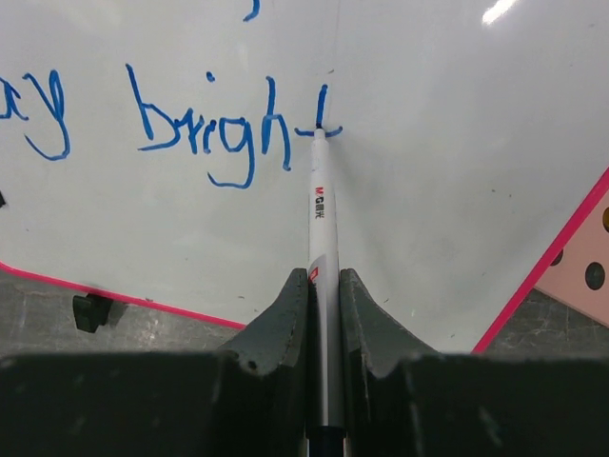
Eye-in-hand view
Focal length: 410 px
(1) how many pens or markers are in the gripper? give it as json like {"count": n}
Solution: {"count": 1}
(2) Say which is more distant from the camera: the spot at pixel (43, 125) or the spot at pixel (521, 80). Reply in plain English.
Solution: The spot at pixel (43, 125), it's more distant.
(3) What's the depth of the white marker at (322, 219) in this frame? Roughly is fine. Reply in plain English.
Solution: Roughly 15 cm.
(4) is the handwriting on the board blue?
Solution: yes, it's blue
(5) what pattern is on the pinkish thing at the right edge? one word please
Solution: dotted
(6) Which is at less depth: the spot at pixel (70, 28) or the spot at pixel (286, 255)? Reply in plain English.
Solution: Should be the spot at pixel (70, 28).
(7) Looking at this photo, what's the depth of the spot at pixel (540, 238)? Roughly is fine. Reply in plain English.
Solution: Its depth is about 19 cm.
